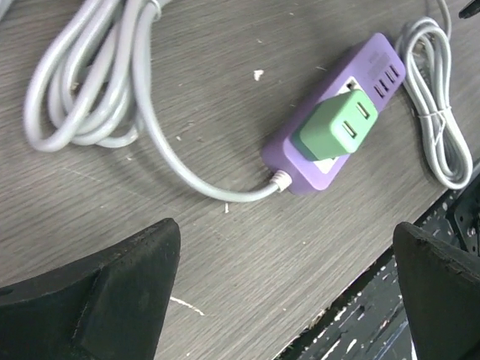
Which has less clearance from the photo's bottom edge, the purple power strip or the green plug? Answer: the green plug
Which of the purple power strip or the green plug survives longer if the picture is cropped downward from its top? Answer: the green plug
